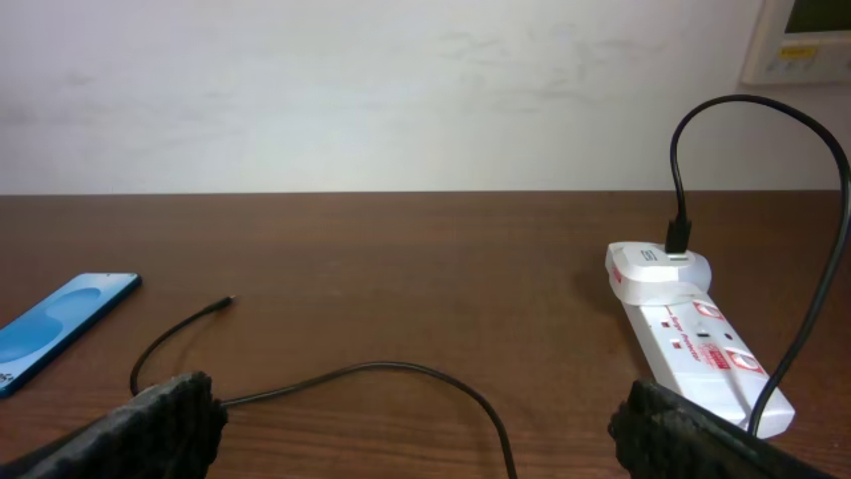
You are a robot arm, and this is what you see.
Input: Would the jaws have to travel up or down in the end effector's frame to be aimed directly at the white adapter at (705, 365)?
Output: down
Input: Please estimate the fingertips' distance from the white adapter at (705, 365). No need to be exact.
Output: approx. 11 inches
